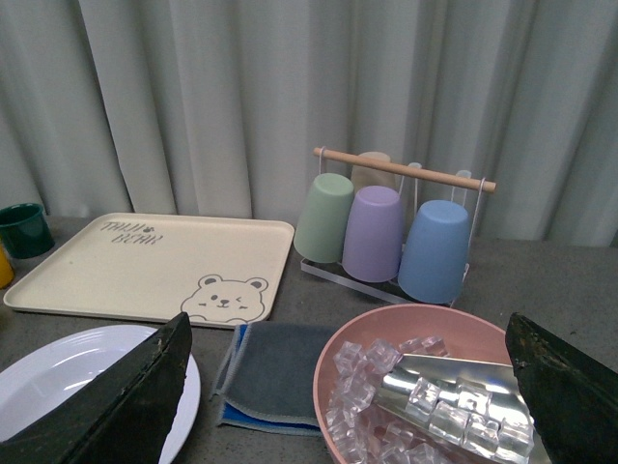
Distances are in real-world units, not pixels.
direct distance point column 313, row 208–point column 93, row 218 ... 0.502 m
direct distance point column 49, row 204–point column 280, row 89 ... 0.538 m
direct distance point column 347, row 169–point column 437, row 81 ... 0.203 m
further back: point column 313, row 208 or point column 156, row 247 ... Point column 156, row 247
